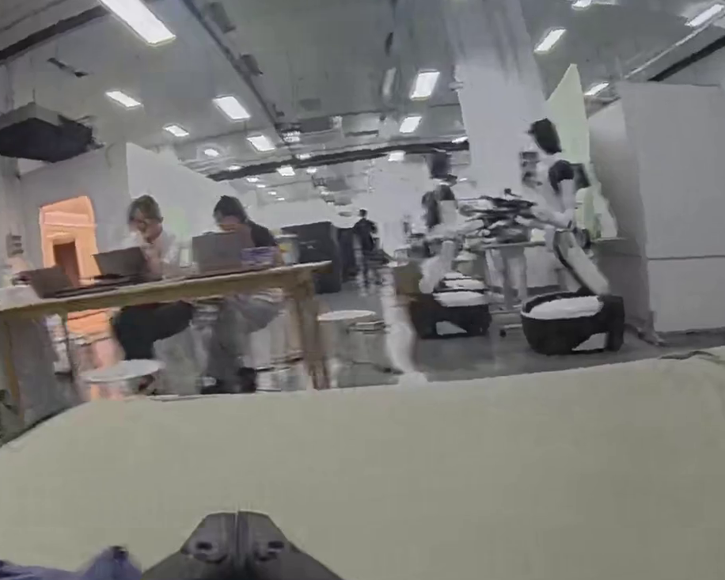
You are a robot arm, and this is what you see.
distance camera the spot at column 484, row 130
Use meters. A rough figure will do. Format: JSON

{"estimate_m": 5.70}

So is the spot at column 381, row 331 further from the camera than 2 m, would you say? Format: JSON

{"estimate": true}

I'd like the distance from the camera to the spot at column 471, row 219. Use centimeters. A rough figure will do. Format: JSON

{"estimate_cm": 361}

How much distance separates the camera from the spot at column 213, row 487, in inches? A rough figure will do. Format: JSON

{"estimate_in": 22}

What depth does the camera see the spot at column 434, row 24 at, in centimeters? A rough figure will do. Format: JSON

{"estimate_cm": 693}

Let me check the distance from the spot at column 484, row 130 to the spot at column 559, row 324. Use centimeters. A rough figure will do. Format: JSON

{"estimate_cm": 371}

